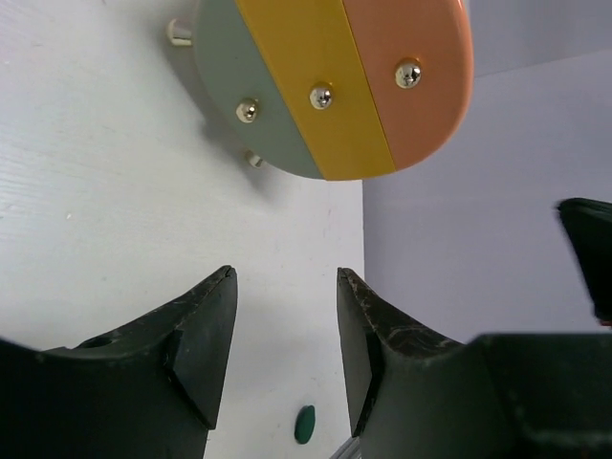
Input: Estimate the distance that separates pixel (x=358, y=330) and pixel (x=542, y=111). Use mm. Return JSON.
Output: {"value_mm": 792}
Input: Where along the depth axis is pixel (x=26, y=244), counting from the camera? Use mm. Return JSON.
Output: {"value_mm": 242}
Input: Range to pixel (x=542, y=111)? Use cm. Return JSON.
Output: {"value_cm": 69.9}
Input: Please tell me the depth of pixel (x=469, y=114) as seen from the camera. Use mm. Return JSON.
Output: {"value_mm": 764}
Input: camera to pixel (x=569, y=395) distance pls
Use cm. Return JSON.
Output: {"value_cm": 3.1}
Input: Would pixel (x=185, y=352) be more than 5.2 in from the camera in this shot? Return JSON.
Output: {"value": false}
